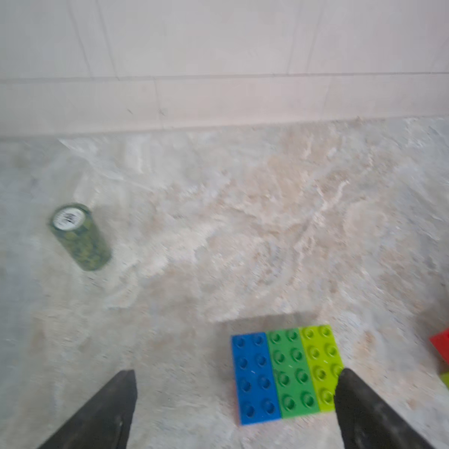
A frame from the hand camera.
the green brick at 292,373 left/right of gripper: Right
the green brick at 292,373 distance from viewpoint: 20.8 cm
